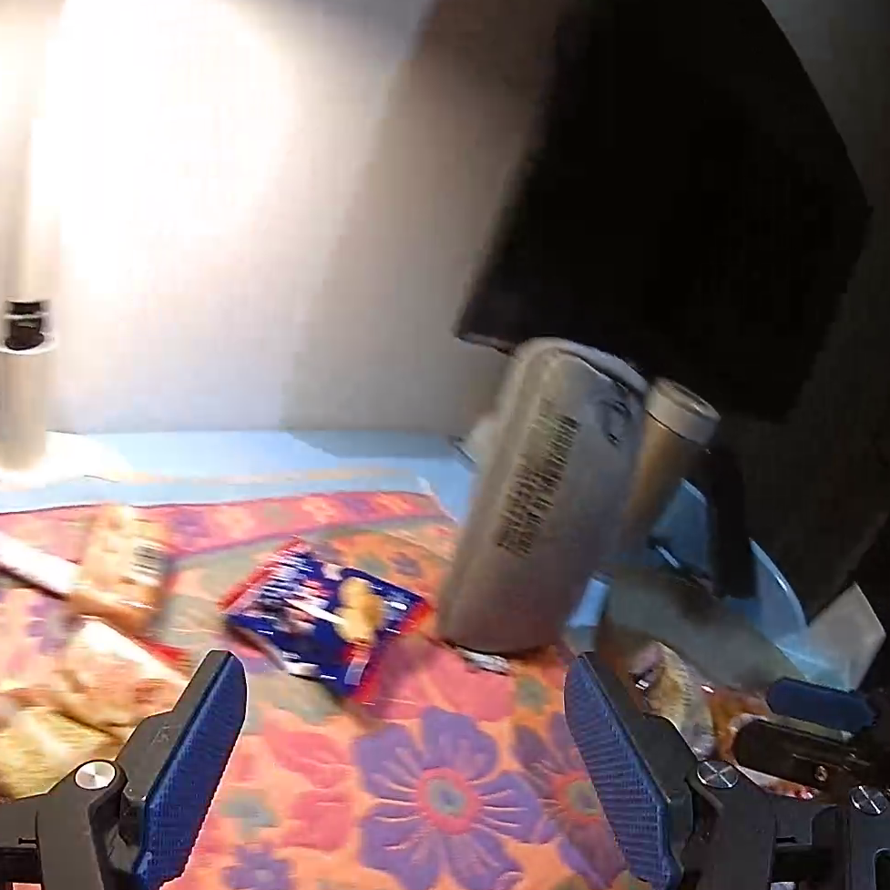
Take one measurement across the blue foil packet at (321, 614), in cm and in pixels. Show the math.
Real size ≈ 7.5 cm
Opposite edges: (293, 676), (345, 565)
Apparent size = √((345 − 293)² + (676 − 565)²) = 123 px
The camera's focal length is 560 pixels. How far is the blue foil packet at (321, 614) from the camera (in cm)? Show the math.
Depth = focal length × real size ÷ apparent size = 560 × 7.5 ÷ 123 = 34.1 cm
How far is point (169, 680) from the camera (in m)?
0.241
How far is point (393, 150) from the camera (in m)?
0.424
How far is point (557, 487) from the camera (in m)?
0.321
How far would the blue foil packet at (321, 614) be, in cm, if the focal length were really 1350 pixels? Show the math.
Depth = focal length × real size ÷ apparent size = 1350 × 7.5 ÷ 123 = 82.3 cm
